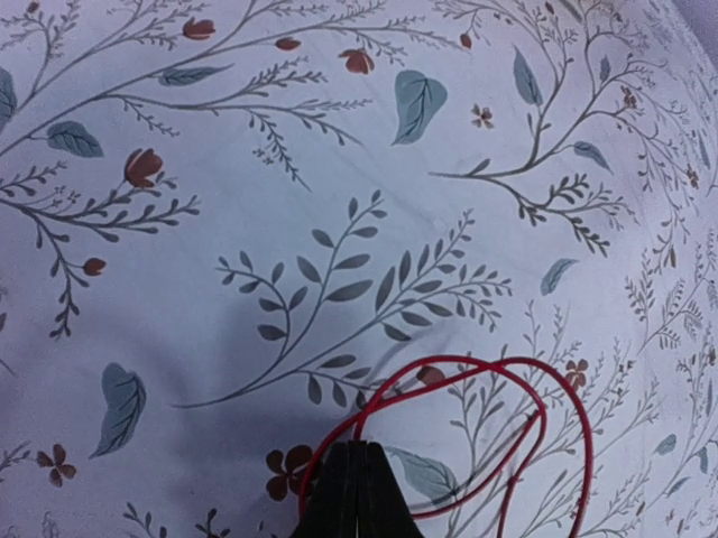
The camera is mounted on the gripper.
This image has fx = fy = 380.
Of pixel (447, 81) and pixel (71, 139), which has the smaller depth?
pixel (71, 139)
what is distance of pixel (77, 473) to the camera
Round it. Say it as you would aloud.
seven centimetres
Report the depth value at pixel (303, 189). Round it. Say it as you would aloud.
eleven centimetres
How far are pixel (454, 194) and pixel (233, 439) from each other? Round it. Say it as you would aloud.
ten centimetres
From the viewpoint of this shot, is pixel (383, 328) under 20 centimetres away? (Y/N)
Y
